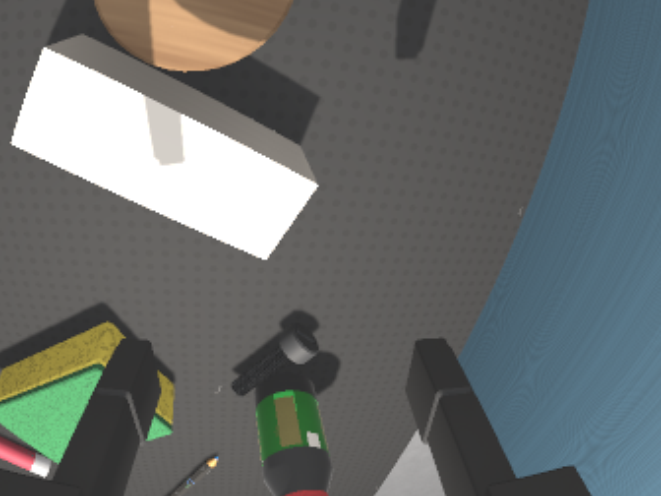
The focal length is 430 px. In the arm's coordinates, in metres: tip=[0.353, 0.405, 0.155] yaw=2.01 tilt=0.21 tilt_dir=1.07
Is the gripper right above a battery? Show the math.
Battery: at (14, 453)
Going straight down, the gripper lands at: (260, 230)
Error right in the image ≈ -0.222 m
Error up in the image ≈ -0.224 m
Image right, in the arm's axes = (cos(yaw), sin(yaw)) = (cos(2.01), sin(2.01)) = (-0.425, 0.905)
Image up, in the arm's axes = (-sin(yaw), cos(yaw)) = (-0.905, -0.425)
Move = error right · image right + error up · image up = -0.222 · (-0.425, 0.905) + (-0.224) · (-0.905, -0.425) = (0.297, -0.106) m
New position = tip + move = (0.353, 0.405) + (0.297, -0.106) = (0.650, 0.299) m
Distance to move = √(0.297² + (-0.106)²) = 0.315 m
Lined up (within 0.02 m)? 0.315 ≥ 0.02, so no
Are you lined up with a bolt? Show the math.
Bolt: at (290, 349)
Going straight down, the gripper lands at: (260, 230)
Error right in the image ≈ 0.015 m
Error up in the image ≈ -0.093 m
Image right, in the arm's axes = (cos(yaw), sin(yaw)) = (cos(2.01), sin(2.01)) = (-0.425, 0.905)
Image up, in the arm's axes = (-sin(yaw), cos(yaw)) = (-0.905, -0.425)
Move = error right · image right + error up · image up = 0.015 · (-0.425, 0.905) + (-0.093) · (-0.905, -0.425) = (0.078, 0.053) m
New position = tip + move = (0.353, 0.405) + (0.078, 0.053) = (0.431, 0.458) m
Distance to move = √(0.078² + 0.053²) = 0.094 m
Lined up (within 0.02 m)? 0.094 ≥ 0.02, so no
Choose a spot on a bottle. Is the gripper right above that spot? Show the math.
Bottle: at (294, 449)
Going straight down, the gripper lands at: (260, 230)
Error right in the image ≈ 0.011 m
Error up in the image ≈ -0.139 m
Image right, in the arm's axes = (cos(yaw), sin(yaw)) = (cos(2.01), sin(2.01)) = (-0.425, 0.905)
Image up, in the arm's axes = (-sin(yaw), cos(yaw)) = (-0.905, -0.425)
Move = error right · image right + error up · image up = 0.011 · (-0.425, 0.905) + (-0.139) · (-0.905, -0.425) = (0.121, 0.069) m
New position = tip + move = (0.353, 0.405) + (0.121, 0.069) = (0.474, 0.474) m
Distance to move = √(0.121² + 0.069²) = 0.139 m
Lined up (within 0.02 m)? 0.139 ≥ 0.02, so no
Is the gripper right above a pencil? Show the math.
Pencil: at (187, 483)
Going straight down, the gripper lands at: (260, 230)
Error right in the image ≈ -0.076 m
Error up in the image ≈ -0.281 m
Image right, in the arm's axes = (cos(yaw), sin(yaw)) = (cos(2.01), sin(2.01)) = (-0.425, 0.905)
Image up, in the arm's axes = (-sin(yaw), cos(yaw)) = (-0.905, -0.425)
Move = error right · image right + error up · image up = -0.076 · (-0.425, 0.905) + (-0.281) · (-0.905, -0.425) = (0.287, 0.051) m
New position = tip + move = (0.353, 0.405) + (0.287, 0.051) = (0.640, 0.456) m
Distance to move = √(0.287² + 0.051²) = 0.291 m
Lined up (within 0.02 m)? 0.291 ≥ 0.02, so no
